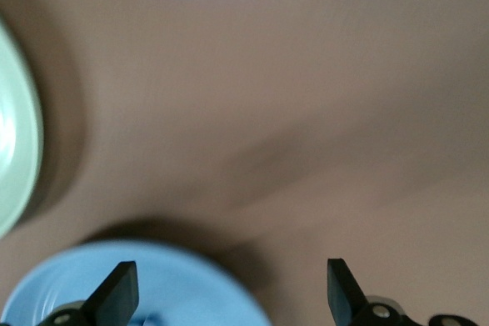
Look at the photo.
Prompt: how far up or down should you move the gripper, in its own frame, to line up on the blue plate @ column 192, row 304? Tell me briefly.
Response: It's 6.5 cm down in the gripper's frame.

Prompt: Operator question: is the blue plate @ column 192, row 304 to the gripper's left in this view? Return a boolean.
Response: True

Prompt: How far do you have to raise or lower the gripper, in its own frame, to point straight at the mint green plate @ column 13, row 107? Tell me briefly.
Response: Shift 8.0 cm up.

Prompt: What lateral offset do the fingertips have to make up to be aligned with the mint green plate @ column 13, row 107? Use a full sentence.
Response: The lateral offset of the mint green plate @ column 13, row 107 from the gripper fingertips is 13.9 cm to the left.

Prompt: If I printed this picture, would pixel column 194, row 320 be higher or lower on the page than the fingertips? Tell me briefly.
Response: Pixel column 194, row 320 is lower in the picture.

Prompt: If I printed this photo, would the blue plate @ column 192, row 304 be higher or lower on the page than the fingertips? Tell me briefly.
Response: The blue plate @ column 192, row 304 is lower in the photo.

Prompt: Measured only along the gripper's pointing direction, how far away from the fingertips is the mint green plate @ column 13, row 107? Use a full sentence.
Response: To be level with the mint green plate @ column 13, row 107, the gripper must still advance 4.6 cm.

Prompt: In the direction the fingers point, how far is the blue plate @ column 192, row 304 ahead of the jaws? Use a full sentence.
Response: In the pointing direction, the distance still to close between the jaws and the blue plate @ column 192, row 304 is 6.7 cm.

